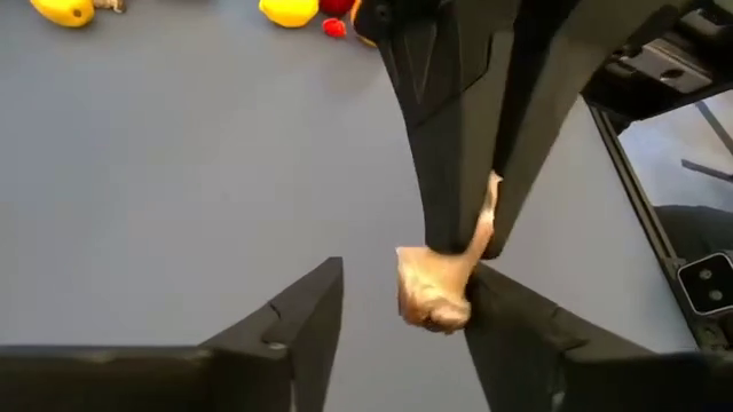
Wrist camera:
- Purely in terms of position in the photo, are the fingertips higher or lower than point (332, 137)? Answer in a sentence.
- The fingertips are lower in the photo.
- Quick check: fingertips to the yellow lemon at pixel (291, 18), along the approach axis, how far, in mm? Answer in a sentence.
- The forward offset of the yellow lemon at pixel (291, 18) from the gripper's fingertips along the approach axis is 402 millimeters.
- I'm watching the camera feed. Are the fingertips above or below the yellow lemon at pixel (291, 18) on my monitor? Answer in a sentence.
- The fingertips appear below the yellow lemon at pixel (291, 18) in the picture.
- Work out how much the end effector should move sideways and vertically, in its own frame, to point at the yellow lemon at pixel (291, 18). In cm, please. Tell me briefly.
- Move 10.7 centimeters to the left and 12.1 centimeters up.
